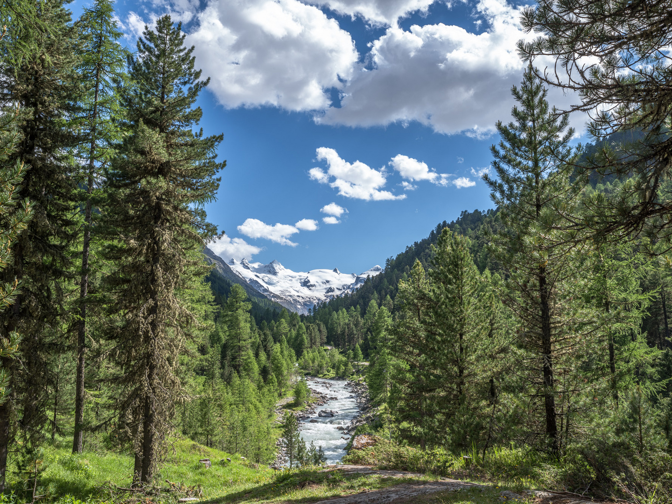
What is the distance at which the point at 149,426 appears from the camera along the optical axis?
10.1 metres

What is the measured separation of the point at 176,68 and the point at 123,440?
40.5 feet

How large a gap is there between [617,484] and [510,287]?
617 centimetres

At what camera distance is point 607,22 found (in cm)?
428

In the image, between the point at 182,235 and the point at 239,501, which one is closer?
the point at 239,501

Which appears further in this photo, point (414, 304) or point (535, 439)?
point (414, 304)

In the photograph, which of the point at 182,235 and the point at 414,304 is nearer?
the point at 182,235

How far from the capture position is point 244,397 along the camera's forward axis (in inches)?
1406

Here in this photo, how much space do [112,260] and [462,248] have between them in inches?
574

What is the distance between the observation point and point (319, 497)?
7829 mm

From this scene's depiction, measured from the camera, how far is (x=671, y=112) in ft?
13.5

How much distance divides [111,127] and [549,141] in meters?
15.5

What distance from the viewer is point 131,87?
12.8 m

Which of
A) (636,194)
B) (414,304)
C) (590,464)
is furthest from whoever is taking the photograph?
(414,304)

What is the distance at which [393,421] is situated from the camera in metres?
20.0

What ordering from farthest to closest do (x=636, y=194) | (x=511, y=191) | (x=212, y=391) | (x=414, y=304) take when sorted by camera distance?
(x=212, y=391) > (x=414, y=304) > (x=511, y=191) > (x=636, y=194)

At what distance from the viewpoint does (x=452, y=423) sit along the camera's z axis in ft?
44.0

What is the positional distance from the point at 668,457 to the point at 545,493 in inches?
87.3

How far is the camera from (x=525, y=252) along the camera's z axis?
30.7 ft

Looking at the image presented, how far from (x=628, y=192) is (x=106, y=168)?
45.5ft

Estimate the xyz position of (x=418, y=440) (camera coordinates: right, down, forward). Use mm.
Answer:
(4531, 10308, 17669)

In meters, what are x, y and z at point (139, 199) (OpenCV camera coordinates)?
(-6.21, -1.68, 10.54)

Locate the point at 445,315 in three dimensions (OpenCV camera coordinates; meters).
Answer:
(5.08, 2.93, 14.84)
